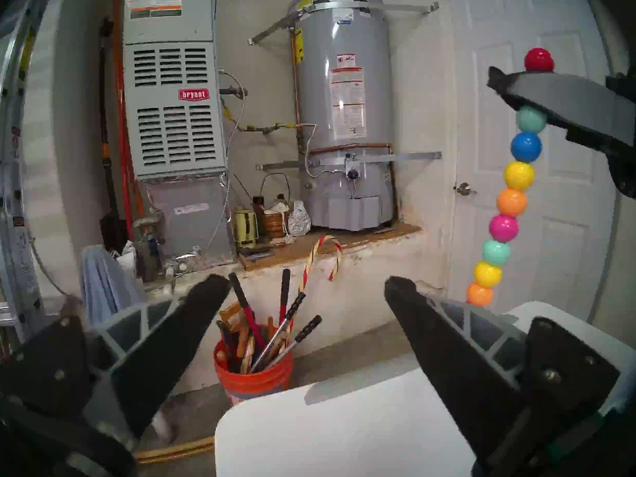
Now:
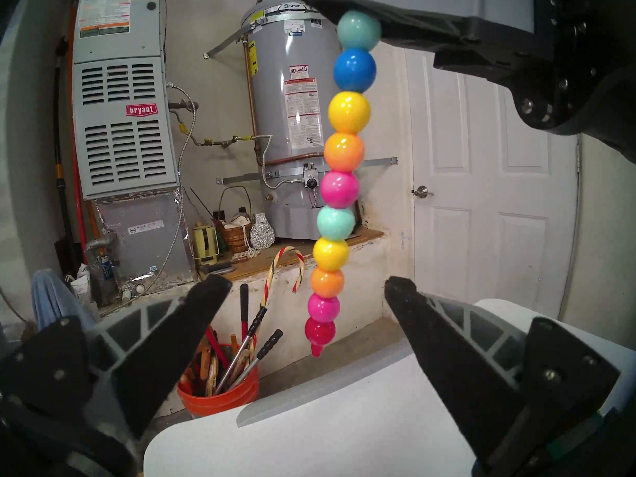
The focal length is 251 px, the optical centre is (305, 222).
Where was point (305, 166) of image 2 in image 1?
[347, 156]
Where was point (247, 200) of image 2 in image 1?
[286, 187]
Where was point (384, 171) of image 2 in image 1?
[427, 166]
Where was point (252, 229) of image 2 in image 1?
[290, 216]
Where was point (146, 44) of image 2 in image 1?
[198, 28]
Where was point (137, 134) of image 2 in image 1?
[189, 118]
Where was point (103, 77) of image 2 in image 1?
[155, 60]
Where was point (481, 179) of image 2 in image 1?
hidden
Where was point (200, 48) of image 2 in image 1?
[245, 34]
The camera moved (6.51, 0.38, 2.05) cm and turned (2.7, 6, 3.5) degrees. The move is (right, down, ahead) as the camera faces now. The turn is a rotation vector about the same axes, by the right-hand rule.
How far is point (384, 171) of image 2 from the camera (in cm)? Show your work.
In image 1: (427, 166)
Lens distortion: small
With the camera's turn undone = (427, 166) rotated by (-2.7, -6, -3.5) degrees = (392, 174)
Shift in x = 392 - 384 = 8 px, too small to triangulate
Depth ≈ 153.9 cm
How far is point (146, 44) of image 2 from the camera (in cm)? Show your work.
In image 1: (198, 28)
Lens distortion: too large to triangulate
Depth ≈ 81.8 cm
